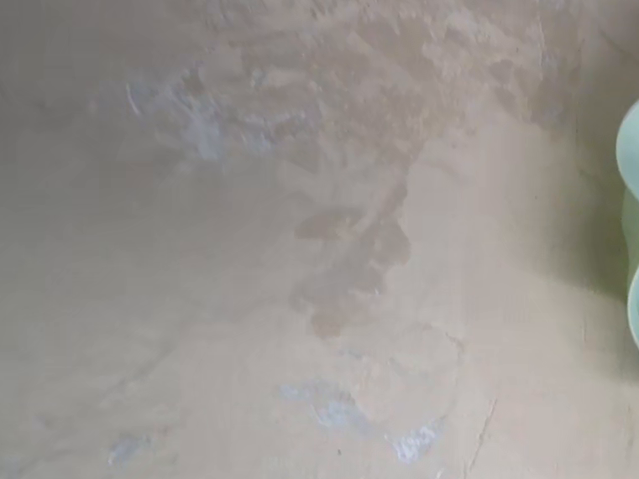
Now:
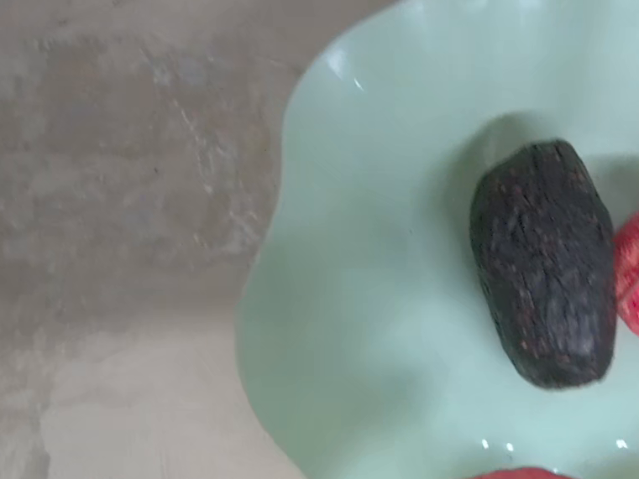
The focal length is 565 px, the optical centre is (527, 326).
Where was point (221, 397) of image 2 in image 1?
[513, 209]
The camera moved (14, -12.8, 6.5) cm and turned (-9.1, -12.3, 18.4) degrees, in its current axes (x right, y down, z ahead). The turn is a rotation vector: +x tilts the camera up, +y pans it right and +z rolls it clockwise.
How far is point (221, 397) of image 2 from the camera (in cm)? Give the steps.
Same point in image 1: (513, 209)
Lens distortion: small, but non-square pixels can throw off triangulation
Depth by eye ≈ 20.7 cm
